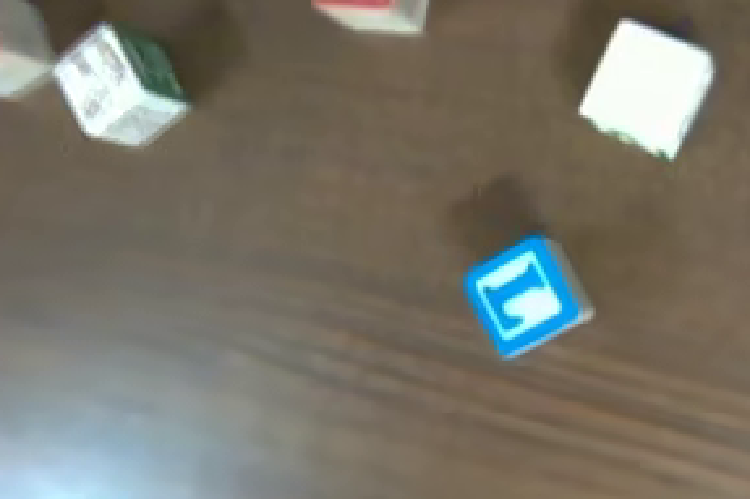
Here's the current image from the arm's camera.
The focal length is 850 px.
Input: A scanner reads this picture one horizontal line at a time, beginning with the bottom line. Which of the pale tan block at column 118, row 84 or the blue-faced block at column 531, row 299 does it reach first?
Output: the blue-faced block
Input: Suppose the pale tan block at column 118, row 84 and a cup placed at the exact middle of the image trade positions. Which way does the pale tan block at column 118, row 84 travel, right or left?
Output: right
Input: Spin the picture half a turn in its own plane. Which side of the blue-faced block at column 531, row 299 is the pale tan block at column 118, row 84 on then, right or left?
Output: right
